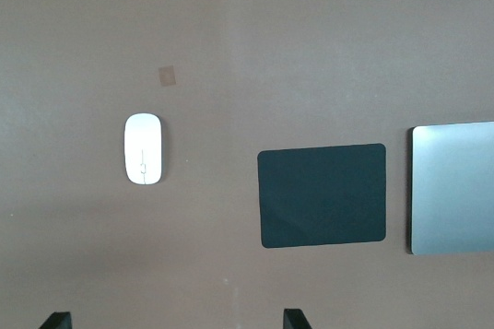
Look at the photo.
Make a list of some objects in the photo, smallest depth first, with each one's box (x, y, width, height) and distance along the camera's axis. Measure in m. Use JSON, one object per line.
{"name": "white computer mouse", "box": [124, 113, 38, 71], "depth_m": 0.569}
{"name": "silver laptop", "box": [411, 122, 83, 132], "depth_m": 0.574}
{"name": "black mouse pad", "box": [258, 144, 128, 104], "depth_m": 0.583}

